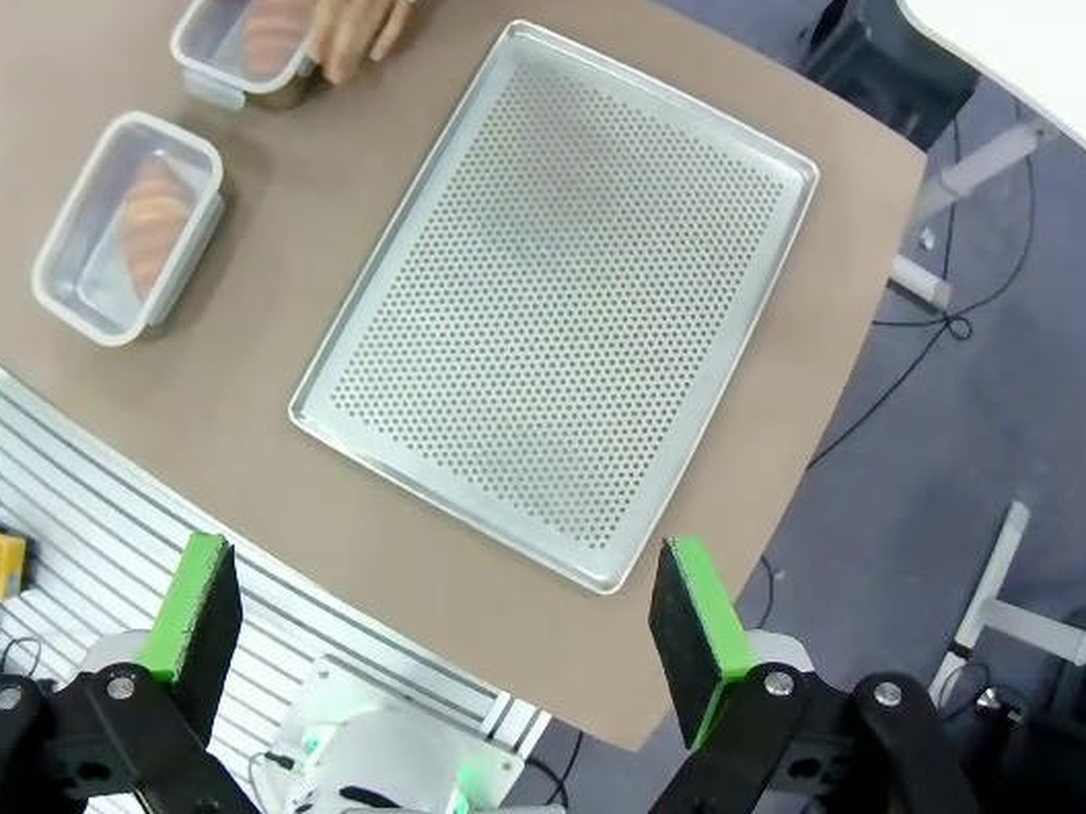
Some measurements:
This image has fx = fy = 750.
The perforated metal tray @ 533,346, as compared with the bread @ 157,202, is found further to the right in the image.
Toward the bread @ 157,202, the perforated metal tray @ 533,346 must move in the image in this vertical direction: up.
